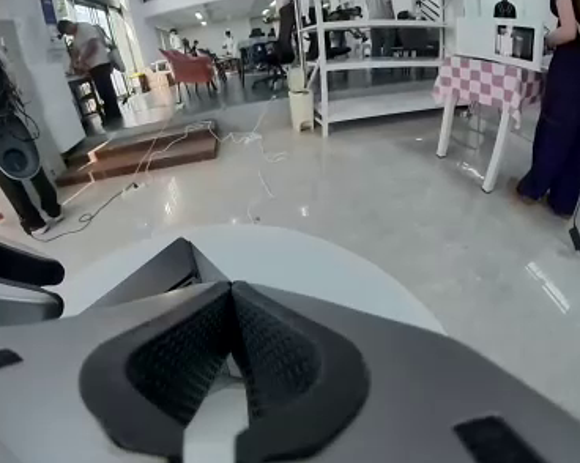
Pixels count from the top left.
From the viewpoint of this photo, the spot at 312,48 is 269 centimeters away.
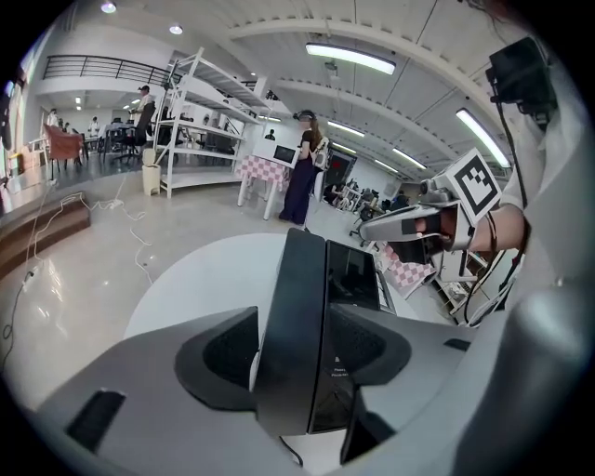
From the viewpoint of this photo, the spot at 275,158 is 152 centimeters away.
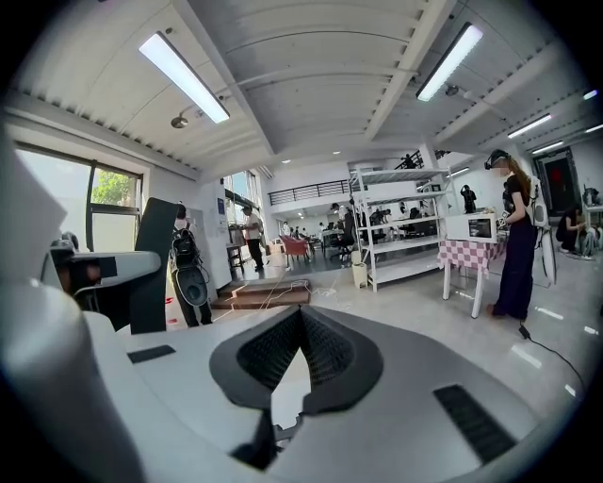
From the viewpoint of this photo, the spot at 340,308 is 177 centimeters away.
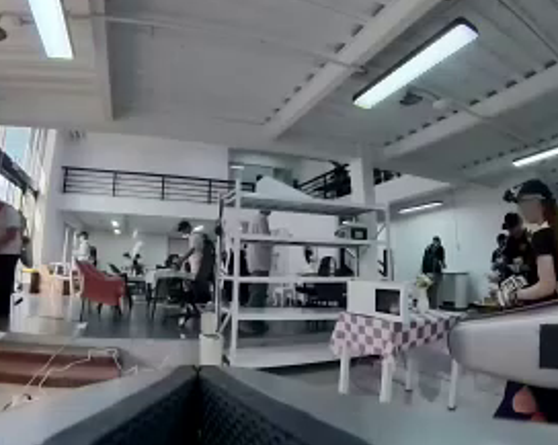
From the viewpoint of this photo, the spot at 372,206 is 378 centimeters away.
